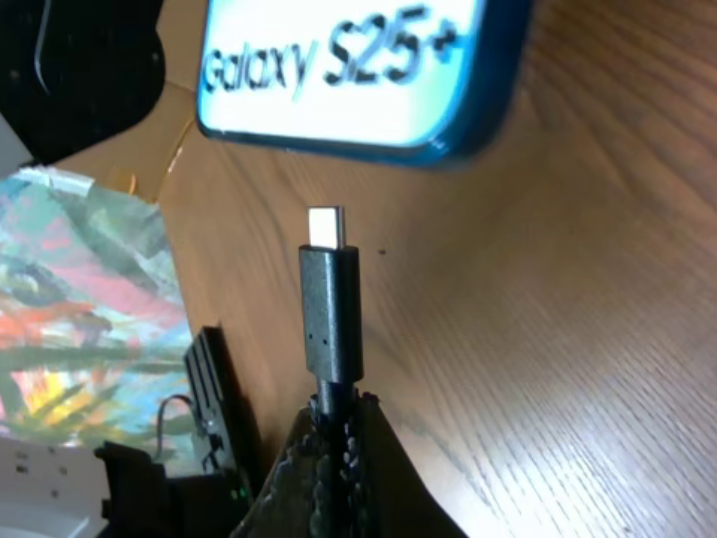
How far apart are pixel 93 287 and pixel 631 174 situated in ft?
3.025

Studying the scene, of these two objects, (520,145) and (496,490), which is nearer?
(496,490)

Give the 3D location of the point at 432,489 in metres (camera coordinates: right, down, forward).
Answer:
(0.049, 0.147, 0.326)

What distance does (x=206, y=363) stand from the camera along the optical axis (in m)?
0.537

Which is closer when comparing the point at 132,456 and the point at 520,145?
the point at 520,145

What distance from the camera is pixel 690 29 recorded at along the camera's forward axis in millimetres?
265

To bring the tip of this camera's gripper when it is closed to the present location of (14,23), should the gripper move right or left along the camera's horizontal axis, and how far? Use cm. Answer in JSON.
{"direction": "left", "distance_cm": 10.5}

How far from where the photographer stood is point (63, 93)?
0.164m

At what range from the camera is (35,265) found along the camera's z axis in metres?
0.820

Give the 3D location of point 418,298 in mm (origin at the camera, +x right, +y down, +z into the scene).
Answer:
(44, 22, 363)

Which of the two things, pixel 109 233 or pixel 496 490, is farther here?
pixel 109 233

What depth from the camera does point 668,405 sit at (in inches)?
9.53

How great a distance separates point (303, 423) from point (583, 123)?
0.280 m

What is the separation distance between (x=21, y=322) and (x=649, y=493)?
1.022 meters

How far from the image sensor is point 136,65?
0.565 feet

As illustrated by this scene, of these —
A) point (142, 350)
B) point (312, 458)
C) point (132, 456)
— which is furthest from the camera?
point (142, 350)

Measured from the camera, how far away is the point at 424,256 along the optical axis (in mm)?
366

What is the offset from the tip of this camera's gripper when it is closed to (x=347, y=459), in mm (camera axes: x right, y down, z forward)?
(5, -5, -20)

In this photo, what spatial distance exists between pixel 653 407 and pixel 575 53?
8.35 inches

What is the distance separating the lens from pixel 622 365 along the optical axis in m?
0.259

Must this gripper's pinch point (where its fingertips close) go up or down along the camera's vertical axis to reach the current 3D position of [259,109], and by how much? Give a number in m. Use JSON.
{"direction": "up", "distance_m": 0.062}

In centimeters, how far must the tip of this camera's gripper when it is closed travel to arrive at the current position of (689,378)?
21.8

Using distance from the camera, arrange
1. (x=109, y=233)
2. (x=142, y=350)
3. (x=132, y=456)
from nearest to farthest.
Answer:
(x=132, y=456) → (x=109, y=233) → (x=142, y=350)

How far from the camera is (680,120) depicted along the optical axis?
261 millimetres

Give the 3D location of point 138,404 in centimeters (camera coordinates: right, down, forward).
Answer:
(-56.0, 34.3, 119.2)

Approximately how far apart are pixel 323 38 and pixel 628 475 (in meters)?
0.264

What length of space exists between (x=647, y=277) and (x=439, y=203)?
14.9cm
